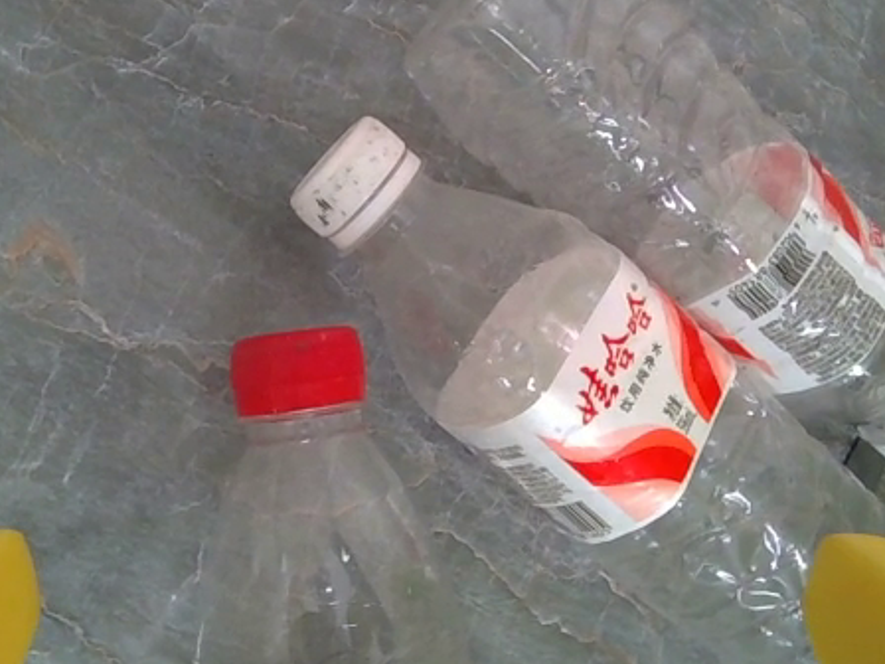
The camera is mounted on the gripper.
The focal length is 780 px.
forward reach from fingertips to the red-and-white label seen at (577, 392): 3.4 in
fingertip-to-red-and-white label seen at (577, 392) lateral offset: Right 1.5 in
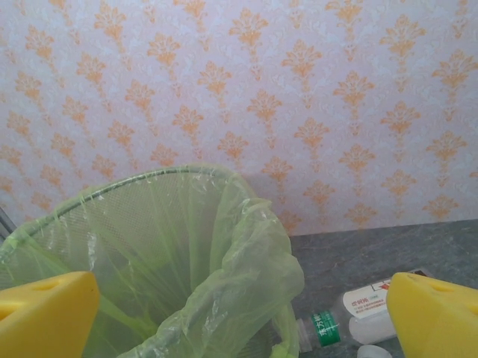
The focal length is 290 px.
forward reach from fingertips to the green-capped bottle seen at (351, 317): 7.5 in
fingertip-to-green-capped bottle seen at (351, 317) lateral offset: Right 5.6 in
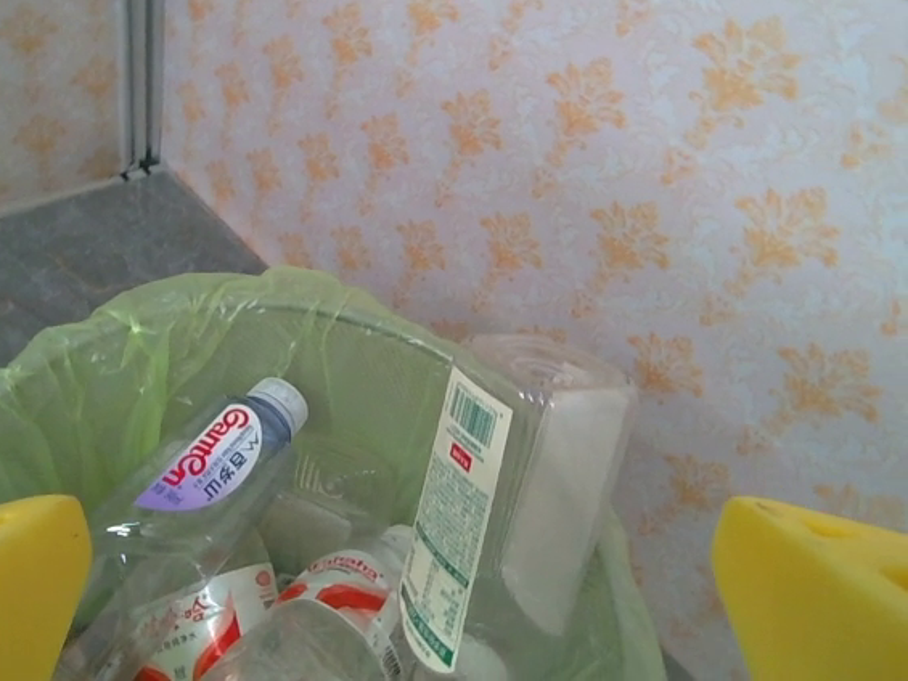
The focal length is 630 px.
forward reach from fingertips to the purple-labelled bottle seen at (201, 466): 5.4 in
fingertip-to-purple-labelled bottle seen at (201, 466) lateral offset: Left 3.3 in
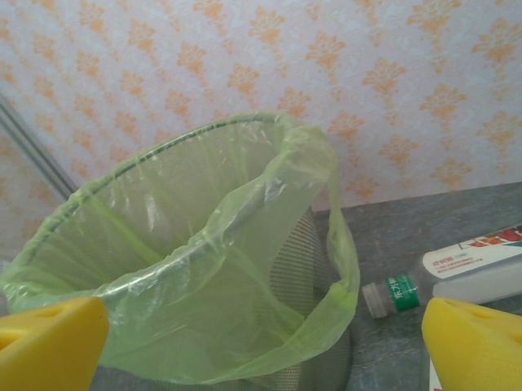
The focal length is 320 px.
forward reach from fingertips to the white-labelled bottle seen at (457, 273): 7.9 in
fingertip-to-bin seen at (204, 269) lateral offset: Left 1.3 in
